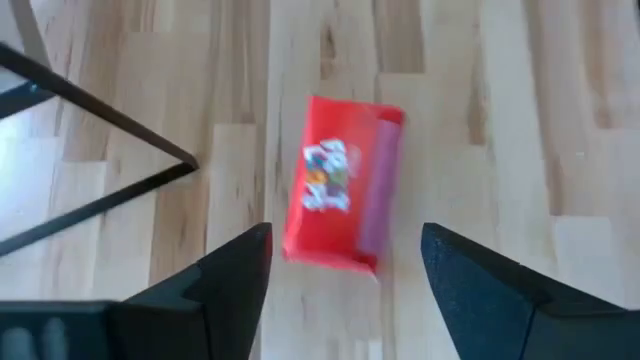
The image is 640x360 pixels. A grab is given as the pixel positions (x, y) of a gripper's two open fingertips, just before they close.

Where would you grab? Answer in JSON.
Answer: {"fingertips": [[279, 181], [408, 203]]}

